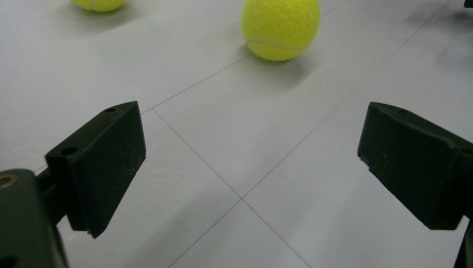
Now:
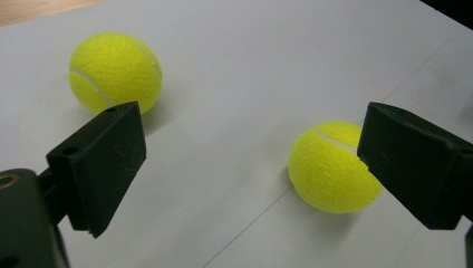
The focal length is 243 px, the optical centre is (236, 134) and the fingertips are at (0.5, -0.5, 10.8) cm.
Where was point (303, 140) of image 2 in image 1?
[253, 3]
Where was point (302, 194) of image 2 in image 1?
[254, 48]
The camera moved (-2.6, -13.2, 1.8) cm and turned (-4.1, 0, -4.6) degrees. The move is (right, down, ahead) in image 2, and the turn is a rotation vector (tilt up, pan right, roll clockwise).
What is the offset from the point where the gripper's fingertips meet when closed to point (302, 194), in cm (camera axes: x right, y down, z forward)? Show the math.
Match in image 1: (254, 48)
Lens distortion: small
With the camera's turn undone = (254, 48) rotated by (4.1, 0, 4.6) degrees = (262, 30)
Shift in y = 30 - 194 = -164 px
Pixels from centre = 30 - 134 = -104 px
Depth = (focal length * move down - pixels from centre * move ahead) / shift = (243 * (-13.2) - (-104) * 1.8) / (-164) = (-3207.6 - (-187.2)) / (-164) = -3020.4 / (-164) = 18.4 cm
Right of the camera = (x - centre x) * depth / focal length = (302 - 236) * 18.4 / 243 = 5.0 cm
Down from the camera = (y - centre y) * depth / focal length = (194 - 134) * 18.4 / 243 = 4.5 cm
Offset = (right, down, depth) - fingertips = (5.0, 4.5, 18.4) - (0.5, -0.5, 10.8) = (4.5, 5.0, 7.6) cm
Between the fingers? no
